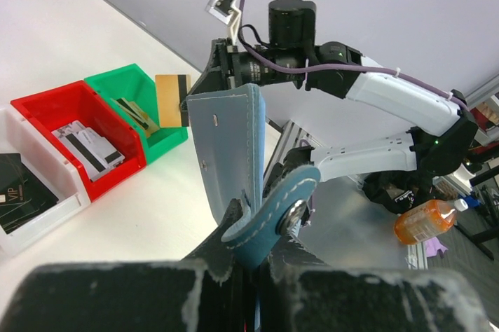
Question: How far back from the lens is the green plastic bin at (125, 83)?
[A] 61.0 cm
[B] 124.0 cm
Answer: A

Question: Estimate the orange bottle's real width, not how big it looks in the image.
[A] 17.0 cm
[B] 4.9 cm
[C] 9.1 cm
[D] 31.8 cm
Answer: C

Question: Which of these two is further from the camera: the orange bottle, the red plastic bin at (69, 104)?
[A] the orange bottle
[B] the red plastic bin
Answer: A

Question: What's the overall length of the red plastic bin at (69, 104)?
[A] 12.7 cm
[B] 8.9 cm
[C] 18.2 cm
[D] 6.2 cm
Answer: C

